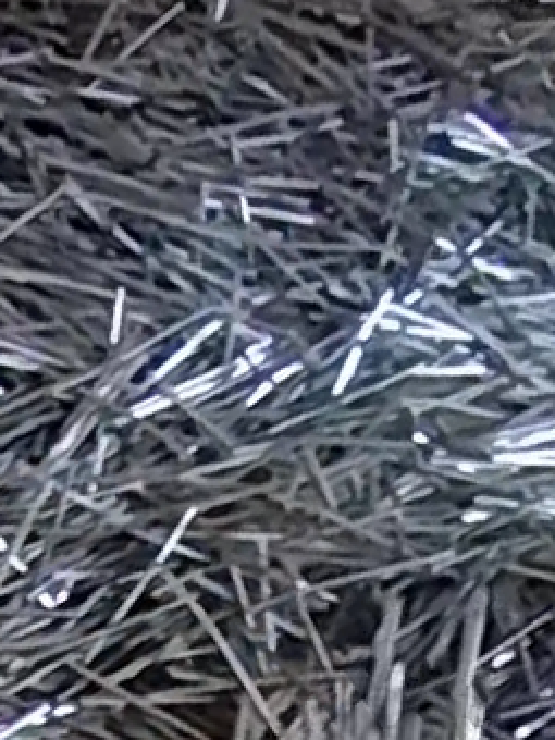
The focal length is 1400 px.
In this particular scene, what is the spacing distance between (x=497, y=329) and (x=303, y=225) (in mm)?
142

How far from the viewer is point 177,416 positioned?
76.2 cm

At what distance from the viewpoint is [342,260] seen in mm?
842

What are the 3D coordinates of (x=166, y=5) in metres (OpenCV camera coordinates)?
(-0.070, -0.222, 0.894)

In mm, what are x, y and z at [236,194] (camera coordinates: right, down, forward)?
(-25, -100, 833)

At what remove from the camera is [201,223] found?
0.820 m

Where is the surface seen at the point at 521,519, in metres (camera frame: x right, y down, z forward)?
(0.124, 0.077, 0.725)

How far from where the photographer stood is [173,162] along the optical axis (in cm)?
83.0

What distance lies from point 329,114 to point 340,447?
23.0 cm

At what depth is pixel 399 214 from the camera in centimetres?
85.7

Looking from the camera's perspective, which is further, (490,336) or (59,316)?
(490,336)

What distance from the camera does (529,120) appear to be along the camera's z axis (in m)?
0.992

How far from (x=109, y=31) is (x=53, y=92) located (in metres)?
0.063

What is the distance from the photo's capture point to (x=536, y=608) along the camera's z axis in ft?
2.251

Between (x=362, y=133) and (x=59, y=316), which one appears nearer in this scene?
(x=59, y=316)

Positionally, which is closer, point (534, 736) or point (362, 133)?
point (534, 736)

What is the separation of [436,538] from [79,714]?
7.93 inches

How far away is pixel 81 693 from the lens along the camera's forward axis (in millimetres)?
670

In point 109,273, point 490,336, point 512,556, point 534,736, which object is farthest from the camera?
point 490,336

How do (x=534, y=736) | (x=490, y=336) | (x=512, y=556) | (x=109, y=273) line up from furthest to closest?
(x=490, y=336) → (x=109, y=273) → (x=512, y=556) → (x=534, y=736)

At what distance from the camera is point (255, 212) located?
83.5cm

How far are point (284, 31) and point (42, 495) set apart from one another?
14.13 inches

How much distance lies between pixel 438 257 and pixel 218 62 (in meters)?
0.179
